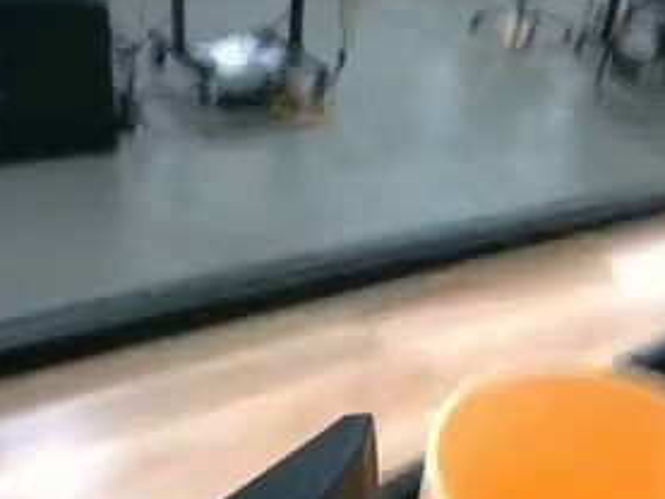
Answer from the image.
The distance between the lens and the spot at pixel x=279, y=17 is 393.7cm.
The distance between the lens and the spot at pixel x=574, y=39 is 434.4cm.
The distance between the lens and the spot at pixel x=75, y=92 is 258.6cm.
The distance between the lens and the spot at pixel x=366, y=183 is 266.4cm.
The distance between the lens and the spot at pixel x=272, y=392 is 33.2cm.
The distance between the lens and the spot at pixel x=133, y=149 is 288.6cm.
